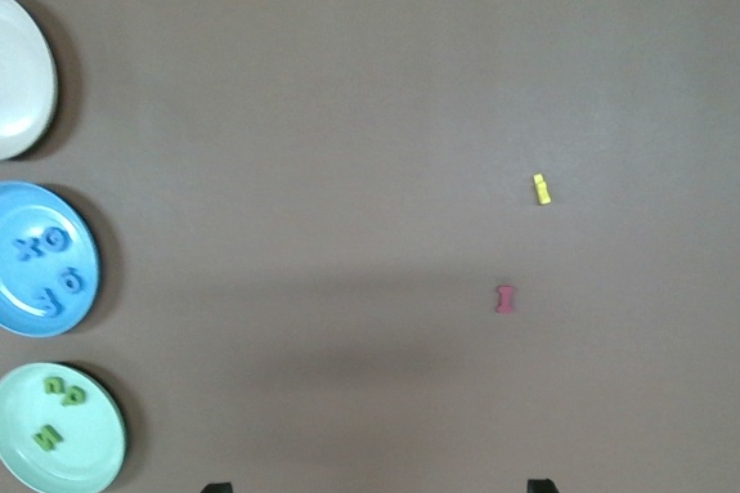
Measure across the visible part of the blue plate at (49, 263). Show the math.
True size: about 18.6 cm
Edges: (50, 192), (50, 335)
Size in the image = 335 - 192 = 143 px
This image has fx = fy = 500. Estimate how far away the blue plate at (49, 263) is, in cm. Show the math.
Depth = focal length * true size / size in the image = 500 * 18.6 / 143 = 65.0 cm
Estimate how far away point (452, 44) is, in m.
0.541
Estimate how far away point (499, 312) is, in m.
0.591
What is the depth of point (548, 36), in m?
0.527
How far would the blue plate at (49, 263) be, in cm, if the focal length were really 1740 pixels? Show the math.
Depth = focal length * true size / size in the image = 1740 * 18.6 / 143 = 226.3 cm
